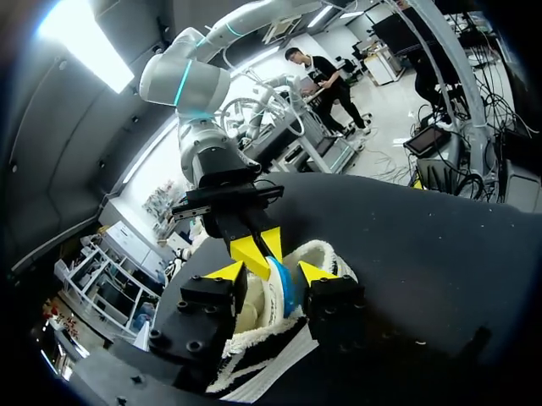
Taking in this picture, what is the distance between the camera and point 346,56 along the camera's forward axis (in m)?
4.280

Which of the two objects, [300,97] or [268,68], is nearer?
[300,97]

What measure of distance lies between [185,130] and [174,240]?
3.776 metres

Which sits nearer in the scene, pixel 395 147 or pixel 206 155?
pixel 206 155

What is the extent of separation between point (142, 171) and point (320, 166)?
467.3 cm

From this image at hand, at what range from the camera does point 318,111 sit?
6.867ft

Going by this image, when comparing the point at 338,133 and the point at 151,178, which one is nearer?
the point at 338,133

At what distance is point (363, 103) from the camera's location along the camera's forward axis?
2.677 meters

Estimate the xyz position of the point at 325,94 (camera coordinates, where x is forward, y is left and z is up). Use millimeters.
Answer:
(2010, -700, 1390)

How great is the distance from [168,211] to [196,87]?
4925 mm

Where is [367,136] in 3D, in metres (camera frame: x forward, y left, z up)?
(1.872, -1.148, 0.761)

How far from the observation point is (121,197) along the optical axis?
12.205ft

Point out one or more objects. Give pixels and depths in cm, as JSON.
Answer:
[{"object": "insole", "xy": [284, 286], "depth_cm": 11.7}]

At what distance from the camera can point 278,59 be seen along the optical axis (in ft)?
14.152

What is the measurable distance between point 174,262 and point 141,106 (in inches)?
156.69

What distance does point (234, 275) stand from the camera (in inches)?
3.62

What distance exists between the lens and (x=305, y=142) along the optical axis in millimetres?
1347

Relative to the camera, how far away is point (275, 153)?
1.231 meters
